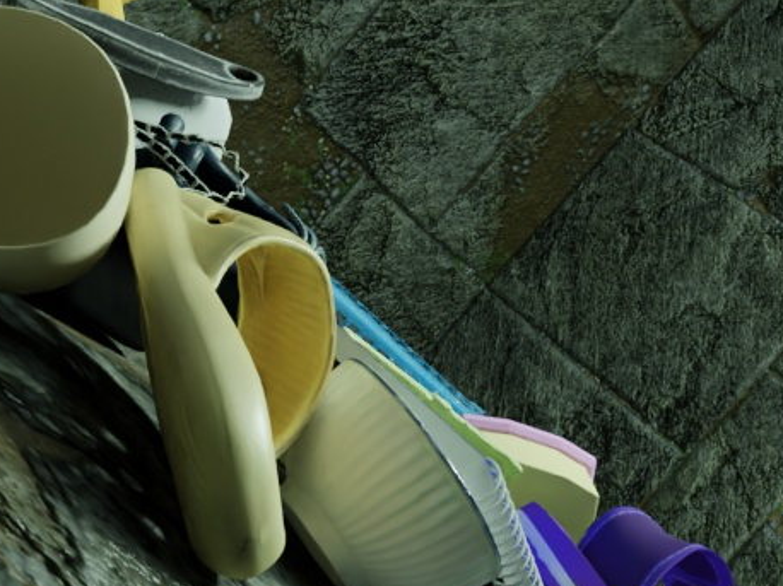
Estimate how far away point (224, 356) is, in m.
0.589
